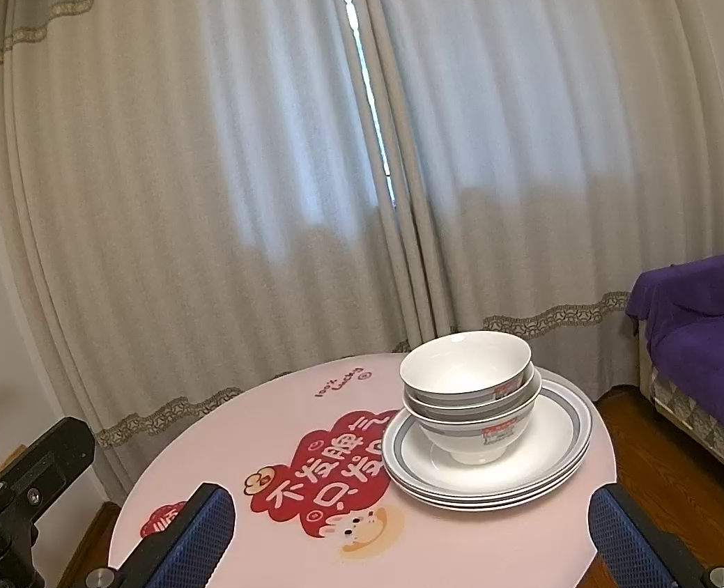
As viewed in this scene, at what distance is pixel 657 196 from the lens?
1209 mm

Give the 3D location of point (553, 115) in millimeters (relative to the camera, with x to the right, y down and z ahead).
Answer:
(568, -581, 1166)

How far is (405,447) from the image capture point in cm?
38.2

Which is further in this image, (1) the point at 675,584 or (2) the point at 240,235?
(2) the point at 240,235

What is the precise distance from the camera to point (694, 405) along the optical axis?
2.975 feet

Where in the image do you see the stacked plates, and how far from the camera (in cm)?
(529,462), 32.6 cm

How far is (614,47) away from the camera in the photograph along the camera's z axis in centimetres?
109.0

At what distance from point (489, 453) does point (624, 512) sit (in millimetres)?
273

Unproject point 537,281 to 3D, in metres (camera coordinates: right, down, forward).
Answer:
(0.551, -0.053, 1.287)

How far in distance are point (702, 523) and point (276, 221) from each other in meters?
1.458

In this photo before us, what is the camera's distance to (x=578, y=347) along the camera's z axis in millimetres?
1326

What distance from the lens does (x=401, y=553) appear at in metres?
0.285

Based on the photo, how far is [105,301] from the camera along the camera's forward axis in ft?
4.132

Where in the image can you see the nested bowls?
[467, 386]

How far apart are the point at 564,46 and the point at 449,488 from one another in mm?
1365

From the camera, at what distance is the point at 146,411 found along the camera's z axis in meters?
1.324

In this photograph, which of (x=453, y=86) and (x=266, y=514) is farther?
(x=453, y=86)

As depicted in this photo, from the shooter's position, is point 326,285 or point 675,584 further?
point 326,285

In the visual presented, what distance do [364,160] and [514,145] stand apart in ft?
1.470
